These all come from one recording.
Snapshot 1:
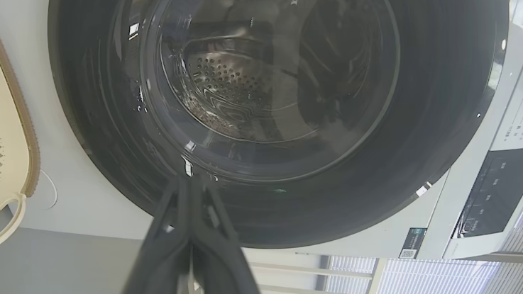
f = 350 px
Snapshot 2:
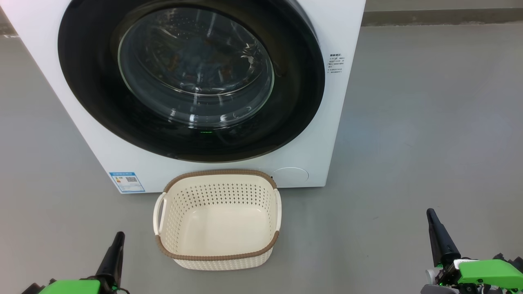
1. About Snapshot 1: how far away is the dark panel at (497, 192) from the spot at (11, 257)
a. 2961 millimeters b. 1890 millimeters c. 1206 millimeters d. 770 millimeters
d.
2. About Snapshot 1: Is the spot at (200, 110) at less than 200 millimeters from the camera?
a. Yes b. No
b.
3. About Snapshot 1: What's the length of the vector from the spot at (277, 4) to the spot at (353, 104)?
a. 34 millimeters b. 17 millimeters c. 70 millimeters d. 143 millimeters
d.
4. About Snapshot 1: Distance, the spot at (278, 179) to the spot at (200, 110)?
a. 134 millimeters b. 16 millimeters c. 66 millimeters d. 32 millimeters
a.
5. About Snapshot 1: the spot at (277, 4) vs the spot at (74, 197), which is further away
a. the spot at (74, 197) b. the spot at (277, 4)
a.
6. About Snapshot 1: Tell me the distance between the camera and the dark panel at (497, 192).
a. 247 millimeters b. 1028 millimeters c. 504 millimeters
c.
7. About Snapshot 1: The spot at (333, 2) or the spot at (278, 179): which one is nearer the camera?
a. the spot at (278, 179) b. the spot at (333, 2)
b.
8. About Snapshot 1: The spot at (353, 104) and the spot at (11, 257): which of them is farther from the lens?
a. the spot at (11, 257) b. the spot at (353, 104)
a.
